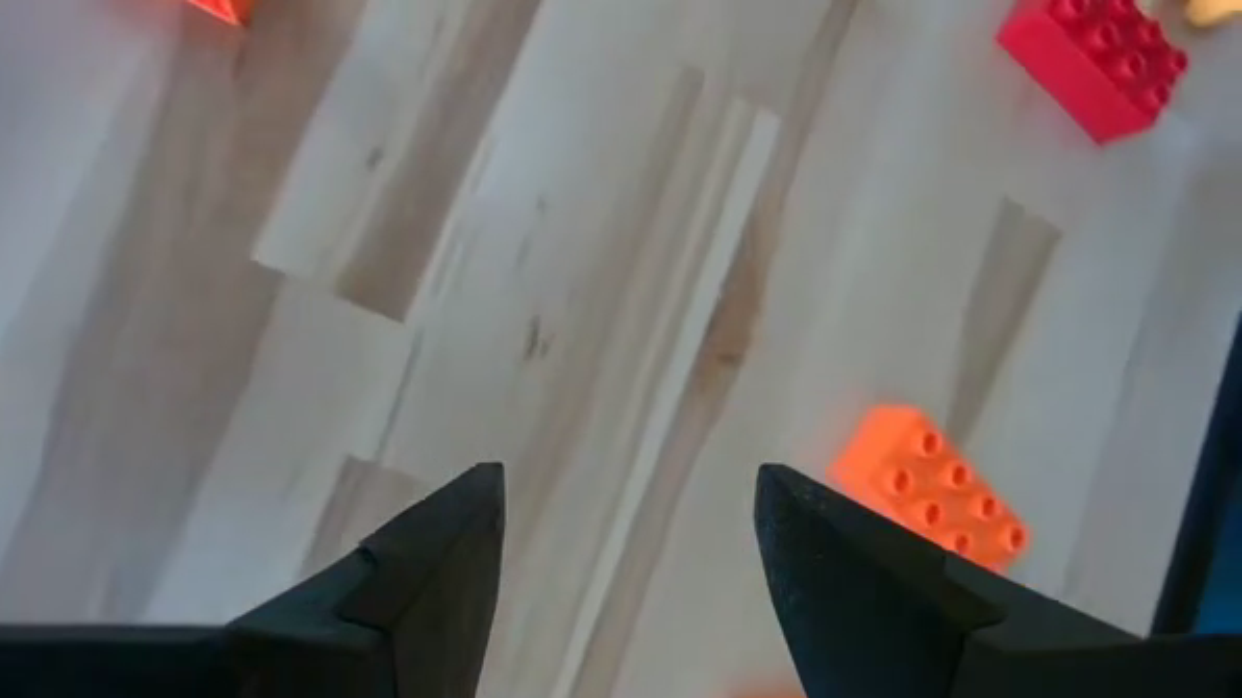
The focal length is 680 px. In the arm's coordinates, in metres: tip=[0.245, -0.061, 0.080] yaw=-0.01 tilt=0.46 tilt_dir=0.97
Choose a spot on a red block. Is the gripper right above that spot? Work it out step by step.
Red block: pixel (1090, 48)
Spot straight below the gripper: (526, 454)
Error right in the picture ≈ 0.197 m
Error up in the picture ≈ 0.141 m
Picture right, in the arm's axes = (cos(yaw), sin(yaw)) = (cos(-0.01), sin(-0.01)) = (1.000, -0.010)
Picture up, in the arm's axes = (-sin(yaw), cos(yaw)) = (0.010, 1.000)
Move = error right × picture right + error up × picture up = 0.197 × (1.000, -0.010) + 0.141 × (0.010, 1.000) = (0.198, 0.139) m
Target = tip + move = (0.245, -0.061) + (0.198, 0.139) = (0.443, 0.078) m
Length of the move = √(0.198² + 0.139²) = 0.242 m
Lined up (within 0.02 m)? 0.242 ≥ 0.02, so no
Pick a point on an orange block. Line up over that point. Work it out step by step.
Orange block: pixel (901, 469)
Spot straight below the gripper: (526, 454)
Error right in the picture ≈ 0.114 m
Error up in the picture ≈ -0.006 m
Picture right, in the arm's axes = (cos(yaw), sin(yaw)) = (cos(-0.01), sin(-0.01)) = (1.000, -0.010)
Picture up, in the arm's axes = (-sin(yaw), cos(yaw)) = (0.010, 1.000)
Move = error right × picture right + error up × picture up = 0.114 × (1.000, -0.010) + (-0.006) × (0.010, 1.000) = (0.114, -0.007) m
Target = tip + move = (0.245, -0.061) + (0.114, -0.007) = (0.359, -0.068) m
Length of the move = √(0.114² + (-0.007)²) = 0.114 m
Lined up already (within 0.02 m)? 0.114 ≥ 0.02, so no
